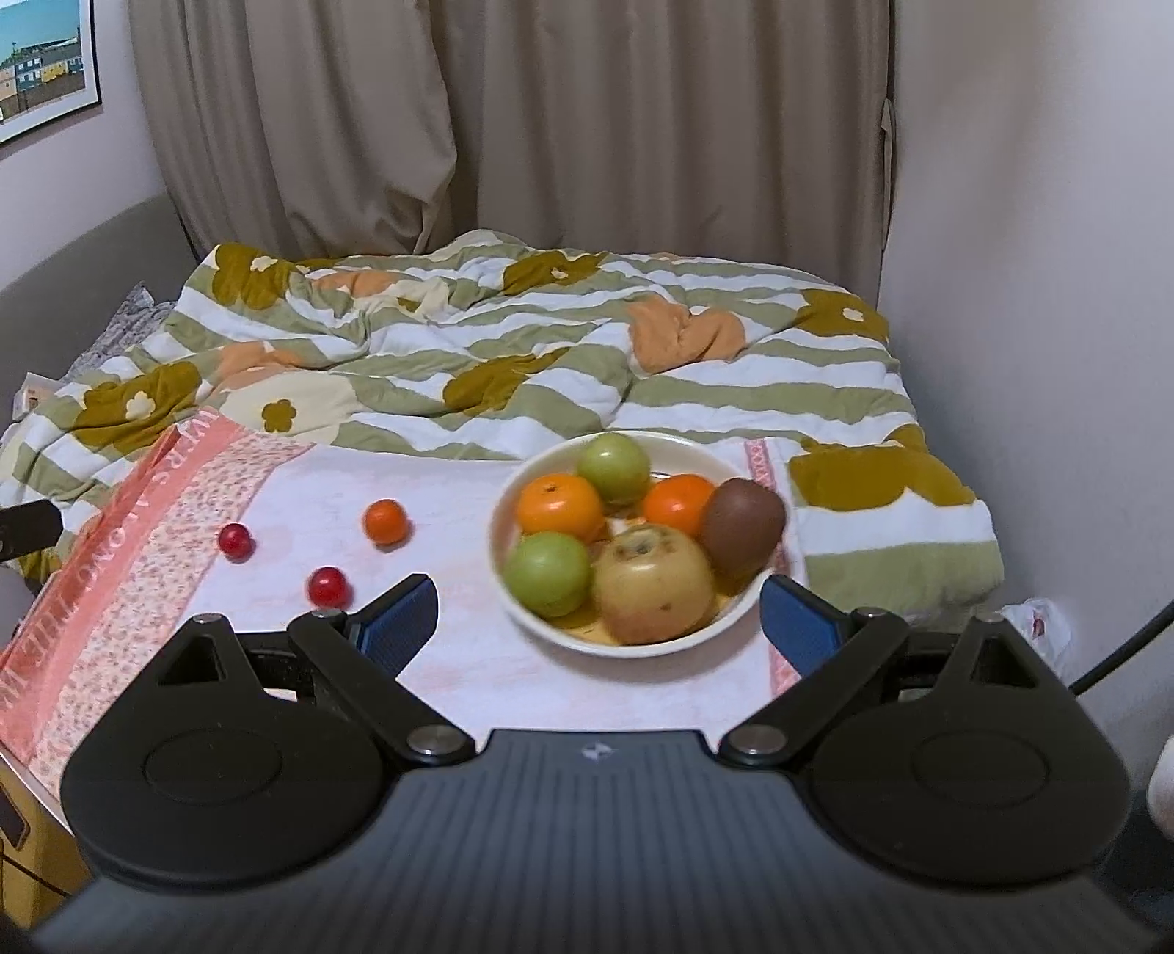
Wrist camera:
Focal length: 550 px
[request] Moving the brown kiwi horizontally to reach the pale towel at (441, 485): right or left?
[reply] Left.
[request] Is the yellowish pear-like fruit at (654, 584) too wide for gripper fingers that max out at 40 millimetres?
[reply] Yes.
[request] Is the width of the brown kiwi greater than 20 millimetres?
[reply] Yes.
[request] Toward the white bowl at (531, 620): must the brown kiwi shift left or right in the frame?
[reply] Left.
